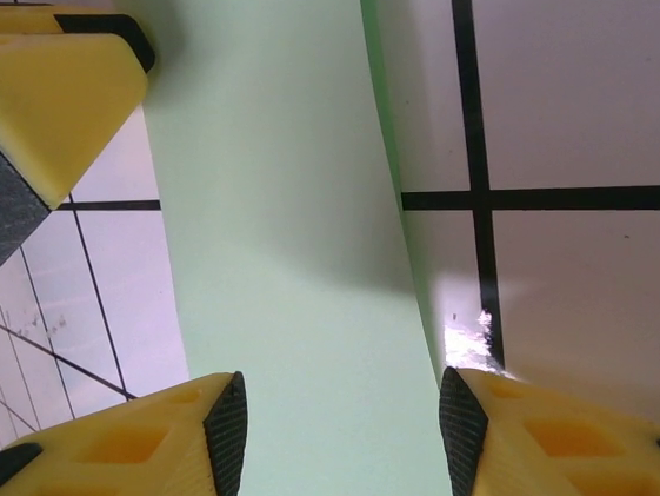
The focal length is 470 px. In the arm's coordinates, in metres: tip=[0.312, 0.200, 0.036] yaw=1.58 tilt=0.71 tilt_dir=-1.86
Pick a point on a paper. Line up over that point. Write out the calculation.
Paper: pixel (295, 295)
Spot straight below the gripper: (409, 342)
Gap right in the picture ≈ -0.037 m
Gap up in the picture ≈ 0.002 m
Picture right, in the arm's axes = (cos(yaw), sin(yaw)) = (cos(1.58), sin(1.58)) = (-0.009, 1.000)
Picture up, in the arm's axes = (-sin(yaw), cos(yaw)) = (-1.000, -0.009)
Move = gap right · picture right + gap up · picture up = -0.037 · (-0.009, 1.000) + 0.002 · (-1.000, -0.009) = (-0.002, -0.037) m
New position = tip + move = (0.312, 0.200) + (-0.002, -0.037) = (0.310, 0.163) m
Distance to move = √((-0.002)² + (-0.037)²) = 0.037 m
Already lined up (within 0.02 m)? 0.037 ≥ 0.02, so no
